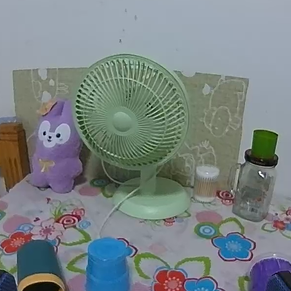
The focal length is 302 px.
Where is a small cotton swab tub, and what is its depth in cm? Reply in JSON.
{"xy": [207, 184], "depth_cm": 67.2}
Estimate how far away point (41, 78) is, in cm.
71.7
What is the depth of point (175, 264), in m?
0.50
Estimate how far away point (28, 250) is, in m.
0.44
